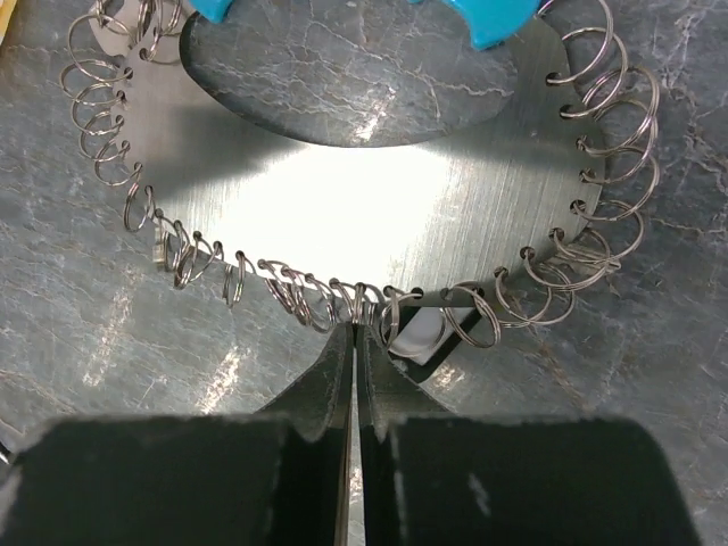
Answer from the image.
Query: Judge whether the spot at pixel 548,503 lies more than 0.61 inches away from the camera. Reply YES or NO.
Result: YES
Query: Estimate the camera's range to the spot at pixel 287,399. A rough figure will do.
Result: 3 inches
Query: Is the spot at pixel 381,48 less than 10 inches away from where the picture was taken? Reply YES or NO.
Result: YES
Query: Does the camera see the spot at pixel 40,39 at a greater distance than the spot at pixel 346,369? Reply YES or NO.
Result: YES
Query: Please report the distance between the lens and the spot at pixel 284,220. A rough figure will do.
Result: 6 inches
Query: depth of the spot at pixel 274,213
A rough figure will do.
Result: 6 inches
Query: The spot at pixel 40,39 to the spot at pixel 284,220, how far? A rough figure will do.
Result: 5 inches
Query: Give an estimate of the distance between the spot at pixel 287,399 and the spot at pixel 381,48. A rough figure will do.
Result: 4 inches
